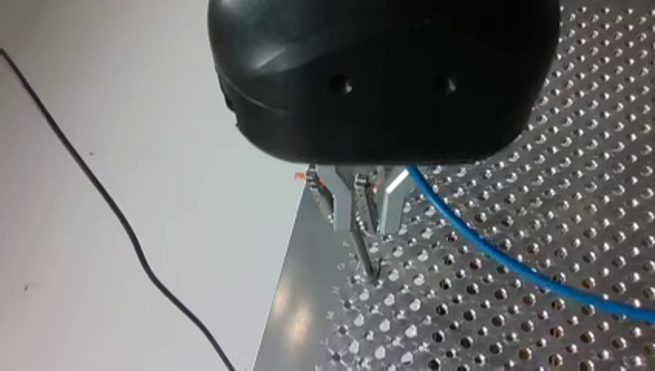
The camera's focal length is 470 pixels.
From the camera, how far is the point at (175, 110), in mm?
about 483 millimeters
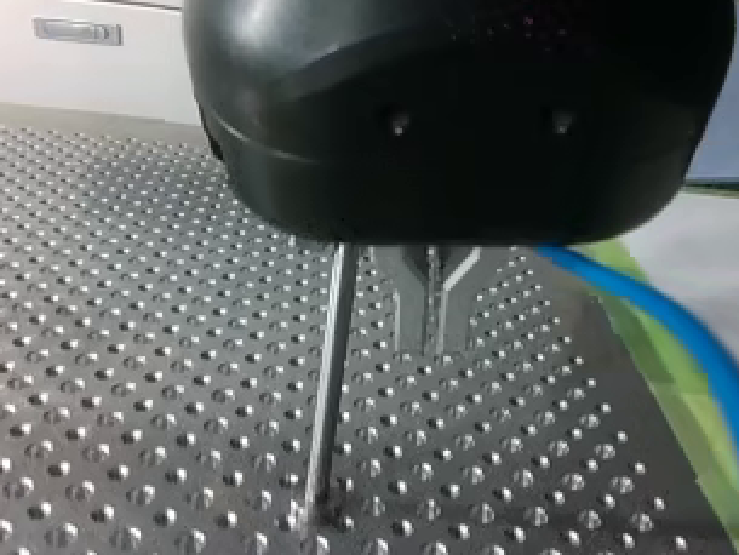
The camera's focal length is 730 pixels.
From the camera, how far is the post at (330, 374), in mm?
about 231 millimeters
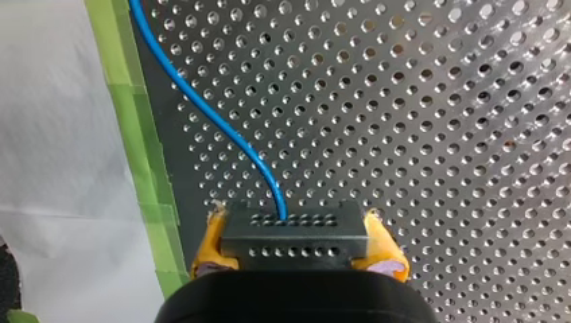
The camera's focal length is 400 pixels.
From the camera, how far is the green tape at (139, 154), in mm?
about 405 millimeters
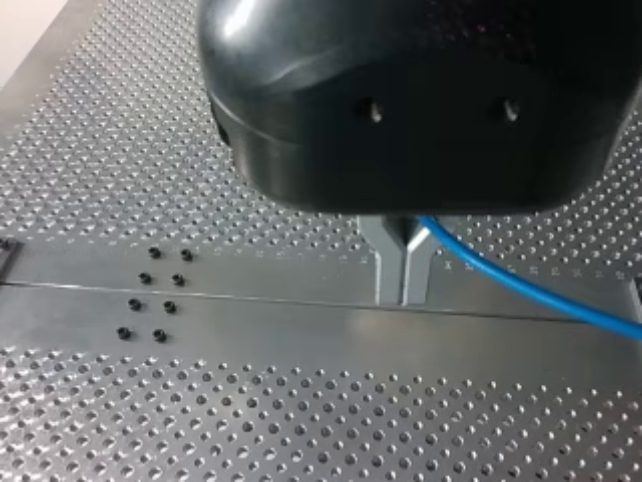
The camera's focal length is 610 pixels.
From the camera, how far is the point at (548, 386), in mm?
about 480 millimeters
